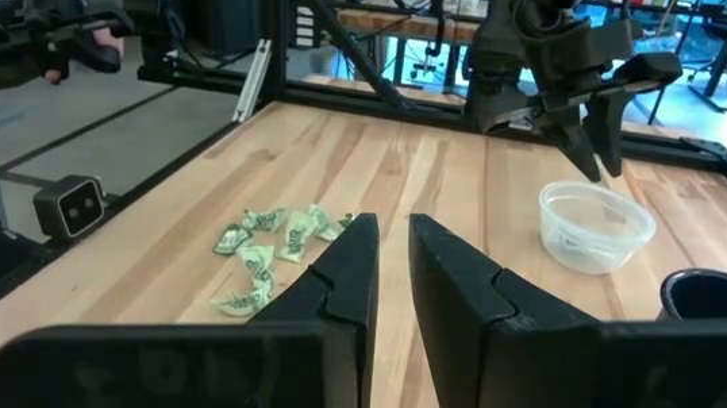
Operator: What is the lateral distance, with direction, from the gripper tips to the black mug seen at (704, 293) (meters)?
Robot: right by 0.220m
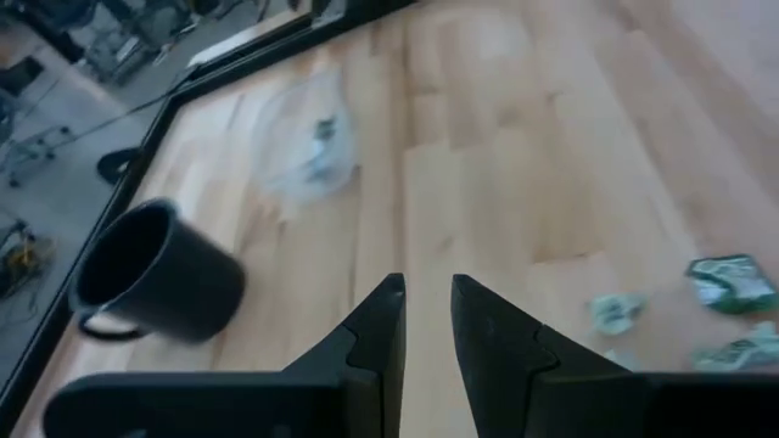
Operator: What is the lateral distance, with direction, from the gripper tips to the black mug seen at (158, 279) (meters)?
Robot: left by 0.178m
